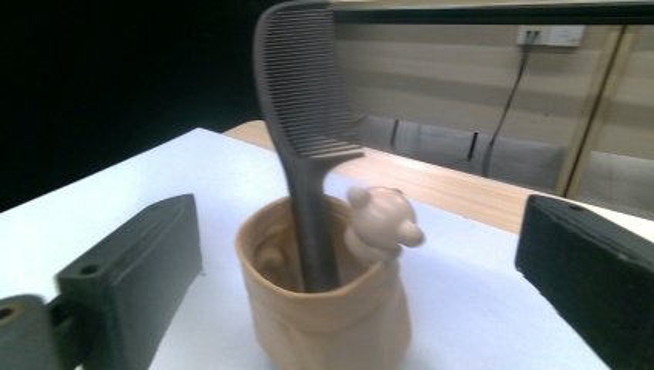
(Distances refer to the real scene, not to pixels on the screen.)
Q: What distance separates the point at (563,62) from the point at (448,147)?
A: ~30.7 in
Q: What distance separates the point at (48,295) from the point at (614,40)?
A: ~53.4 in
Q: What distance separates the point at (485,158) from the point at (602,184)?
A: ~18.5 in
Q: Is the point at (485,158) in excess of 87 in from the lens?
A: No
